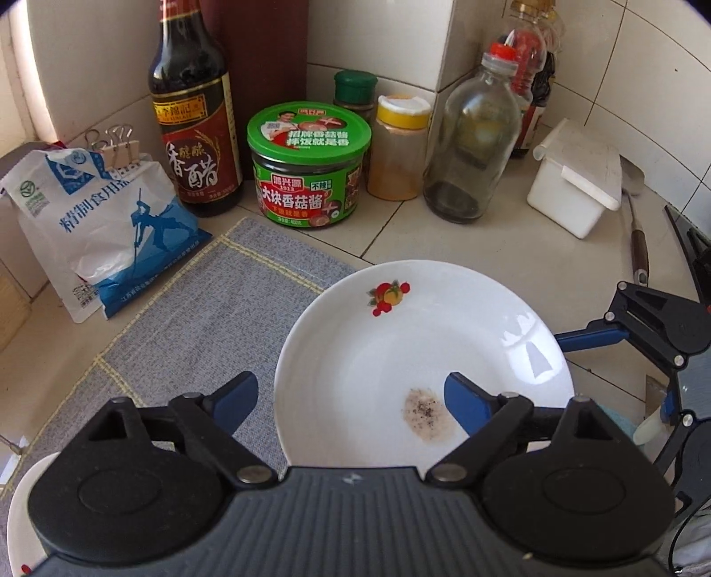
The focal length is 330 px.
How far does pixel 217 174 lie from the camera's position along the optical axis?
258mm

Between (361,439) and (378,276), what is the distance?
0.343 ft

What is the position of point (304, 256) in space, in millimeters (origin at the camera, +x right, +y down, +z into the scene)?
(-38, -34, 264)

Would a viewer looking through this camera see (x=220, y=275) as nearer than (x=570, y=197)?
Yes

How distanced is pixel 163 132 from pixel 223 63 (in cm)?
7.5

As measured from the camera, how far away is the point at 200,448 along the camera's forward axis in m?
0.066

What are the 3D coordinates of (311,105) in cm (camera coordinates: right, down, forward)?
(-3.7, -18.3, 27.3)

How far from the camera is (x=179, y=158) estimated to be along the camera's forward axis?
0.761 feet

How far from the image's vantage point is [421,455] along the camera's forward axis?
0.574ft

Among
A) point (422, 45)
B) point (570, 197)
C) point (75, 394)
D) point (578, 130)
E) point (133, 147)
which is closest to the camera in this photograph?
point (75, 394)

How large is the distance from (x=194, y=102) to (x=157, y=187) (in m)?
0.075

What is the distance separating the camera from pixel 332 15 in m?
0.246

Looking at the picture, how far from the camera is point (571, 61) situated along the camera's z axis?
42.4 centimetres

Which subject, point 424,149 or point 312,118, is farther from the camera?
point 424,149

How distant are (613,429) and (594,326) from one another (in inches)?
6.10

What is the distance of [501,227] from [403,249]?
120 mm

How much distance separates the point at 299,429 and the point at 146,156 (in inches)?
9.69

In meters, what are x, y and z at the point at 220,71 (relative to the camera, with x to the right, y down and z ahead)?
(-0.103, -0.178, 0.199)

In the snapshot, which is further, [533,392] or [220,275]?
[220,275]

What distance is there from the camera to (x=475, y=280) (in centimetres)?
22.0

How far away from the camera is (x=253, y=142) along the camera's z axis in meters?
0.226

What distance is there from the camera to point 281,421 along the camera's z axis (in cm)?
15.6

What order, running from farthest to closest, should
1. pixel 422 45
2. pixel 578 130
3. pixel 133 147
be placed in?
1. pixel 578 130
2. pixel 422 45
3. pixel 133 147
